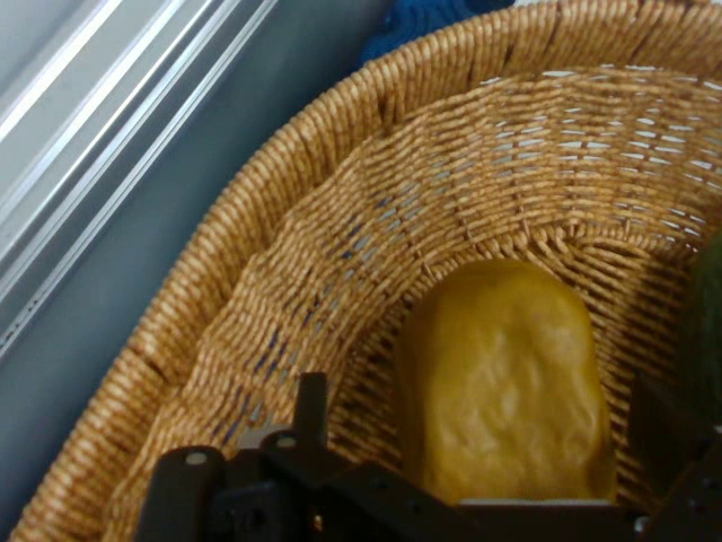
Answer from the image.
Q1. what depth is point (291,447) at
Measure in millimeters.
A1. 131 mm.

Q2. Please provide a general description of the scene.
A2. A woven tan basket holds a lumpy, yellowish-brown object, with part of a dark green object visible at the right edge. Black gripper parts appear along the bottom of the view. Ridged metallic rails and a grey surface lie outside the basket at the left, and a piece of blue material is visible near the top.

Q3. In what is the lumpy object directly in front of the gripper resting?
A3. In the woven basket.

Q4. Please estimate how far point (291,447) lies from the lumpy yellow-orange pepper at (502,390). Measure in millimeters.
A4. 69 mm.

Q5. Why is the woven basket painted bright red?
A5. The woven basket is not bright red; it is a tan, golden-brown colour.

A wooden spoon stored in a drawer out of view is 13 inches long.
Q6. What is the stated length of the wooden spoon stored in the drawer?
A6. 13 inches.

Q7. Check whether the lumpy yellow-orange pepper at (502,390) lies at a greater depth than point (73,227).
A7. No.

